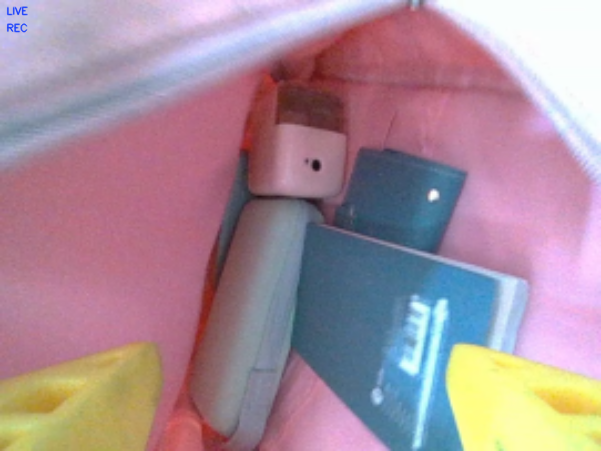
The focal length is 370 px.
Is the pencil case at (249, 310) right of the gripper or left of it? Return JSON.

{"estimate": "left"}

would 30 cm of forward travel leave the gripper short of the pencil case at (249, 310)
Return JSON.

{"estimate": false}

